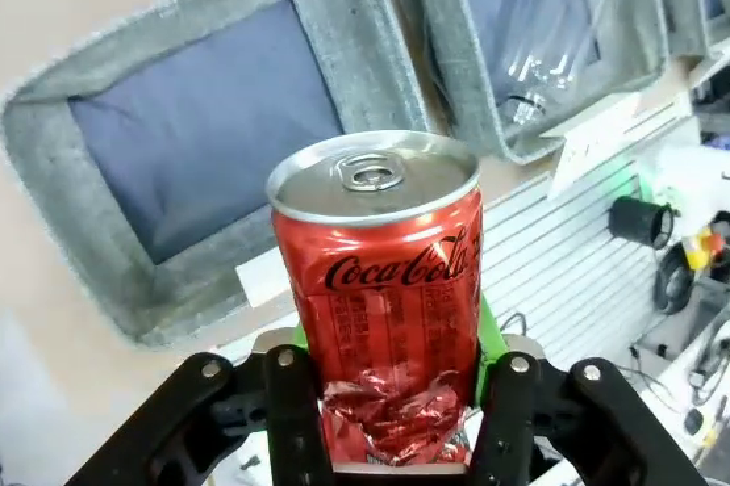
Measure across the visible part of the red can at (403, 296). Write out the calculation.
Physical size ≈ 4.3 cm
Edges: (296, 304), (480, 292)
Size in pixels = √((480 − 296)² + (304 − 292)²) = 184 px
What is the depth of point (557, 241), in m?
0.75
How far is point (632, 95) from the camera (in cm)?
46.1
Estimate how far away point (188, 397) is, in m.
0.10
